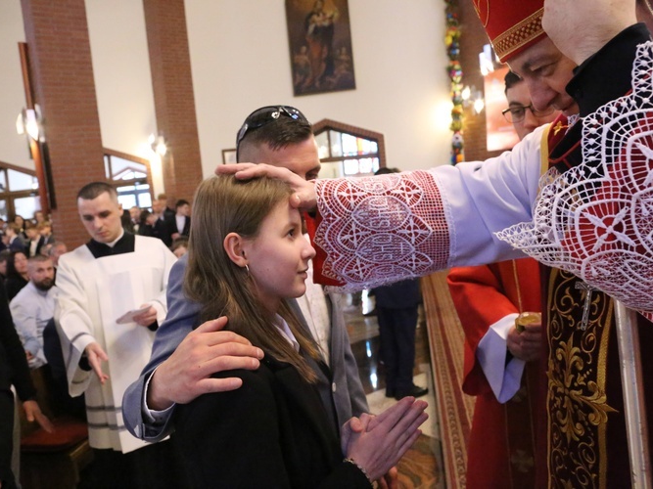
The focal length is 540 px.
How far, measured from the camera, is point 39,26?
668 centimetres

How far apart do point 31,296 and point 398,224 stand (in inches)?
167

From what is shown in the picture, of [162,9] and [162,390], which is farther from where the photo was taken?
[162,9]

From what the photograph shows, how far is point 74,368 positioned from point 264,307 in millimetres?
2126

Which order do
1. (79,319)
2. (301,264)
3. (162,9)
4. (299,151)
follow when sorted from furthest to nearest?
(162,9)
(79,319)
(299,151)
(301,264)

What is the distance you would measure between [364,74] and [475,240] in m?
11.9

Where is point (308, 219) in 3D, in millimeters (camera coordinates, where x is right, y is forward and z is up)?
(-42, 1309, 60)

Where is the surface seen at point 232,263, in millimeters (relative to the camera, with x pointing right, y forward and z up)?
(-224, 1296, -45)

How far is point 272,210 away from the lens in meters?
1.28

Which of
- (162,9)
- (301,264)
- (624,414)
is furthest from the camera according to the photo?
(162,9)

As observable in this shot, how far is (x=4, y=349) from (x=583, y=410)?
2583 mm

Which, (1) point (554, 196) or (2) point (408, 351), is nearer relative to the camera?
(1) point (554, 196)

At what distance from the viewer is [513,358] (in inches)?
64.2

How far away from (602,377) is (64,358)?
117 inches

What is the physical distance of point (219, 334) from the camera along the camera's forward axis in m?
1.07

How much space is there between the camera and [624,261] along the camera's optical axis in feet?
2.35

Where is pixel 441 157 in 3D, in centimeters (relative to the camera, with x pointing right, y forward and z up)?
(262, 1244, 198)

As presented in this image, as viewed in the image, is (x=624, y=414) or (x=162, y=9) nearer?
(x=624, y=414)

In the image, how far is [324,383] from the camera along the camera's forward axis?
143 cm

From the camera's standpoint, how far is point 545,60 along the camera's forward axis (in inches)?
43.0

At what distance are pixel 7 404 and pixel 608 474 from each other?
208cm

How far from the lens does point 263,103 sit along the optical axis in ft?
40.6

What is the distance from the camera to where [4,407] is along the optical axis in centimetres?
208
